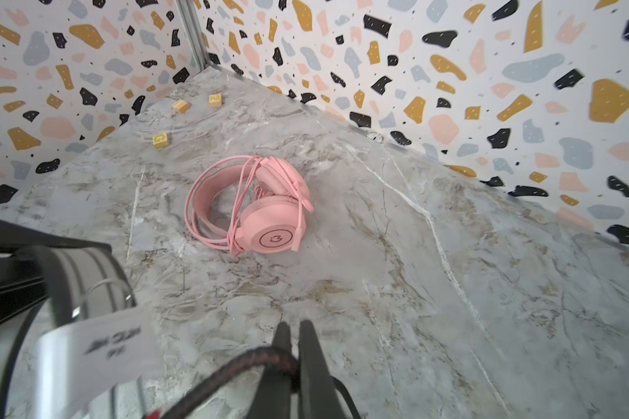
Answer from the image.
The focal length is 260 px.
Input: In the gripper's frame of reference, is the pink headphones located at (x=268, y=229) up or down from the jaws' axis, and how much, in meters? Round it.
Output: The gripper should go 0.13 meters down.
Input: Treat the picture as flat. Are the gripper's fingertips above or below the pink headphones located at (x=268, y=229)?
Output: The gripper's fingertips appear below the pink headphones located at (x=268, y=229) in the picture.
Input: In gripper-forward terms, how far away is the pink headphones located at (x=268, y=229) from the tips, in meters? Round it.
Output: 0.24 meters ahead.
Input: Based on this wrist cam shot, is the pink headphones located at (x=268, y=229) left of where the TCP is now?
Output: Yes
